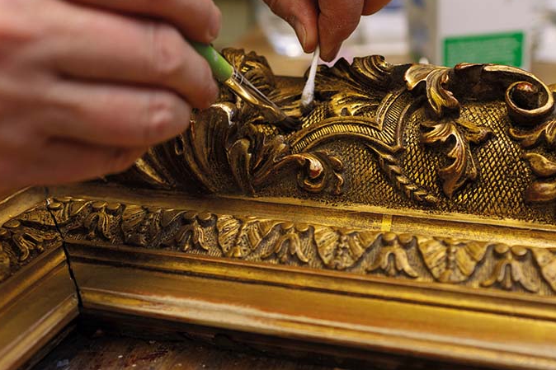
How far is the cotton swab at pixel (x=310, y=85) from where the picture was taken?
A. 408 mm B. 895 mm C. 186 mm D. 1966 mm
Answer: A. 408 mm
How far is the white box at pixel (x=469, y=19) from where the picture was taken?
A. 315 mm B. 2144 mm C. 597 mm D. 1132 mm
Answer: C. 597 mm
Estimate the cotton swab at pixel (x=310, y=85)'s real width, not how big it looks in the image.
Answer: 5 mm.
